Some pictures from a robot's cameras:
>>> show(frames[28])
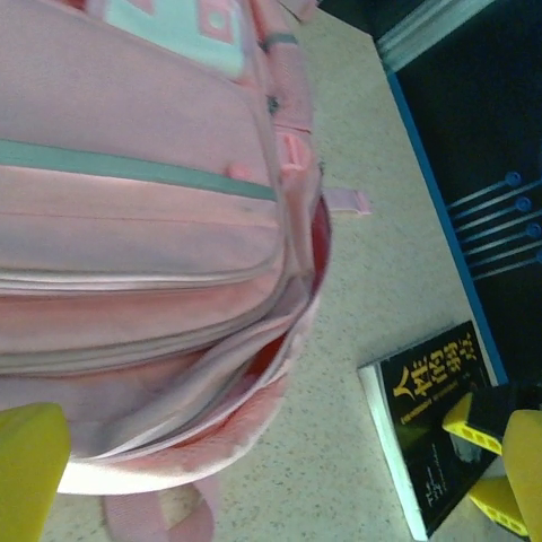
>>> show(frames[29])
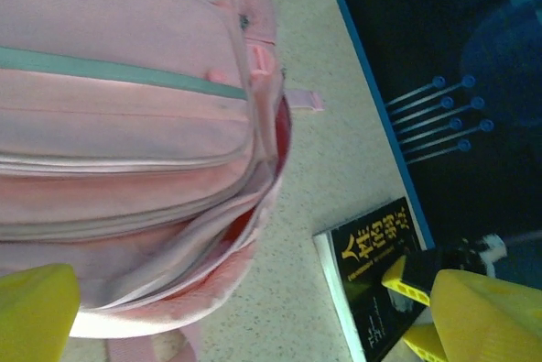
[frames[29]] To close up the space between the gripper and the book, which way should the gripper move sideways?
right

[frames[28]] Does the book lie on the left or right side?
right

